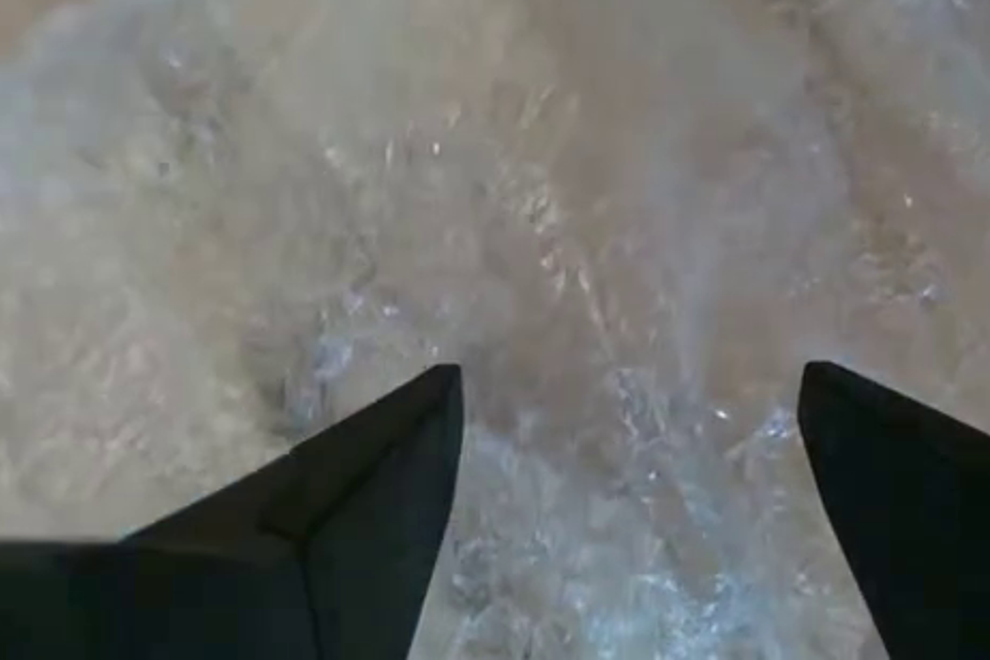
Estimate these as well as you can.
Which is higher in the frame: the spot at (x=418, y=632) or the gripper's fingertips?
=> In the frame, the gripper's fingertips appear higher than the spot at (x=418, y=632).
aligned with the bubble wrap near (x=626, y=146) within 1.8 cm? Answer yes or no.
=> No
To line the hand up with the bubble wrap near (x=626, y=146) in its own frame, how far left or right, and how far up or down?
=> The in-plane displacement from the gripper axis to the bubble wrap near (x=626, y=146) amounts to 0.1 cm left and 3.0 cm up.
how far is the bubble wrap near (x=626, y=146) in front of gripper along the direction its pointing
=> The bubble wrap near (x=626, y=146) lies ahead of the gripper tips, along the gripper axis, by 5.0 cm.
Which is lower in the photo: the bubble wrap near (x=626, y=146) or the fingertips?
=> In the photo, the fingertips appear lower than the bubble wrap near (x=626, y=146).
